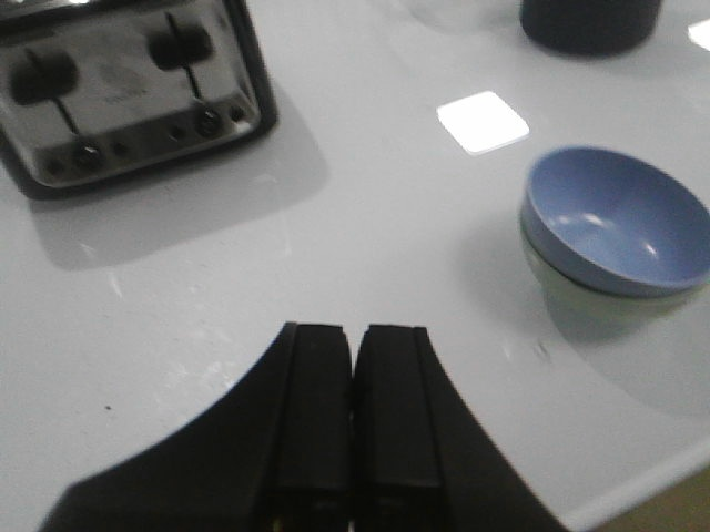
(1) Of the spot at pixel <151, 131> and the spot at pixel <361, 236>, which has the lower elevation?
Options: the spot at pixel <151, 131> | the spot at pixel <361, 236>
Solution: the spot at pixel <361, 236>
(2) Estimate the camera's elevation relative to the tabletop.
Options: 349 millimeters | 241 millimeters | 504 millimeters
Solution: 349 millimeters
